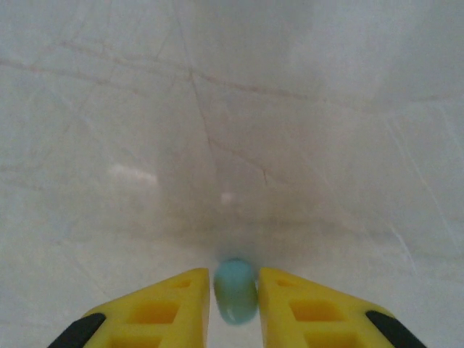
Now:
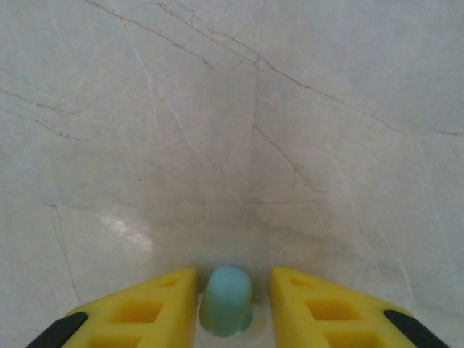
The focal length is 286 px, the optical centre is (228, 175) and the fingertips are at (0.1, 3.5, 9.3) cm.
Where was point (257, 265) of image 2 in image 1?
[253, 255]
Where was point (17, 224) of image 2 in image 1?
[36, 260]
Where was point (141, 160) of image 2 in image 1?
[114, 194]
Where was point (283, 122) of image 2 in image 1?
[237, 129]
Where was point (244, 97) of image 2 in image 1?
[189, 116]
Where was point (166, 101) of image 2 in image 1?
[114, 139]
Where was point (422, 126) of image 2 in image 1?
[393, 99]
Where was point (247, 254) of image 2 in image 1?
[242, 247]
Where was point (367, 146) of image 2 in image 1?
[334, 132]
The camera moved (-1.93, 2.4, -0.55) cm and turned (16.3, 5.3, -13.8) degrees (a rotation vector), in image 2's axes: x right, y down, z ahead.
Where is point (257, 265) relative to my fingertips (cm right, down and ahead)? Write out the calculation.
Match in image 1: (253, 255)
Lens distortion: small
Without the rotation = (253, 255) rotated by (-16.3, -5.3, 13.8) degrees = (195, 353)
Disparity in y = 353 - 265 = 88 px
Pixels from centre = 353 - 175 = 178 px
Depth = (focal length * move down - pixels from centre * move ahead) / disparity = (286 * 2.4 - 178 * (-0.55)) / 88 = (686.4 - (-97.9)) / 88 = 784.3 / 88 = 8.9 cm
Right of the camera = (x - centre x) * depth / focal length = (257 - 228) * 8.9 / 286 = 0.9 cm
Down from the camera = (y - centre y) * depth / focal length = (265 - 175) * 8.9 / 286 = 2.8 cm
Offset = (right, down, depth) - fingertips = (0.9, 2.8, 8.9) - (0.1, 3.5, 9.3) = (0.8, -0.7, -0.4) cm
Between the fingers? yes
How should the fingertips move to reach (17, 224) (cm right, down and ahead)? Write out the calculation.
Match in image 1: (36, 260)
Lens distortion: small
Without the rotation = (36, 260) rotated by (-16.3, -5.3, 13.8) degrees = (-60, 305)
Disparity in y = 305 - 224 = 81 px
Pixels from centre = 305 - 175 = 130 px
Depth = (focal length * move down - pixels from centre * move ahead) / disparity = (286 * 2.4 - 130 * (-0.55)) / 81 = (686.4 - (-71.5)) / 81 = 757.9 / 81 = 9.4 cm
Right of the camera = (x - centre x) * depth / focal length = (17 - 228) * 9.4 / 286 = -6.9 cm
Down from the camera = (y - centre y) * depth / focal length = (224 - 175) * 9.4 / 286 = 1.6 cm
Offset = (right, down, depth) - fingertips = (-6.9, 1.6, 9.4) - (0.1, 3.5, 9.3) = (-7.0, -1.9, 0.1) cm
Between the fingers? no
